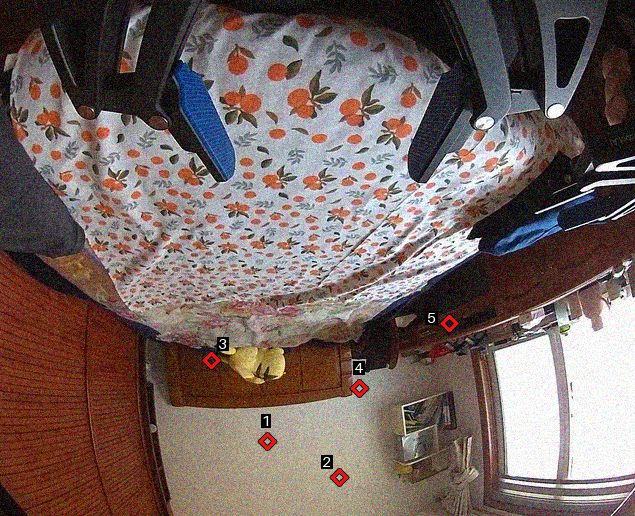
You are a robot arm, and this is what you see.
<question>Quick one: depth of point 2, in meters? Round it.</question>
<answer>Approximately 1.7 meters</answer>
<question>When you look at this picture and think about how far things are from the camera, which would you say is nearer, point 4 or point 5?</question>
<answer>Point 5</answer>
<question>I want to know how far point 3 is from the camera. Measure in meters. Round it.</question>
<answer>Approximately 1.8 meters</answer>
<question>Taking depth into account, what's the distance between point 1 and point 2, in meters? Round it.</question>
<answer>Approximately 0.7 meters</answer>
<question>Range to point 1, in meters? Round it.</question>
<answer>Approximately 1.7 meters</answer>
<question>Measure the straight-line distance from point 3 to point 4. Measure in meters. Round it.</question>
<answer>Approximately 1.2 meters</answer>
